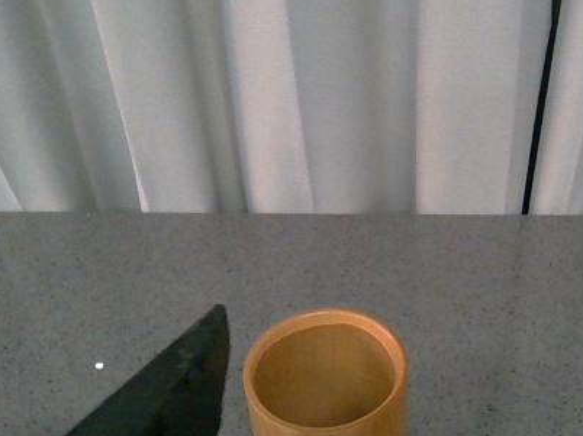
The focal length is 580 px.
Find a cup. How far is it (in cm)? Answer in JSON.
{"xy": [327, 374], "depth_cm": 32.5}
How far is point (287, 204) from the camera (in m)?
0.653
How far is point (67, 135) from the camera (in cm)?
66.4
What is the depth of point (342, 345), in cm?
32.2
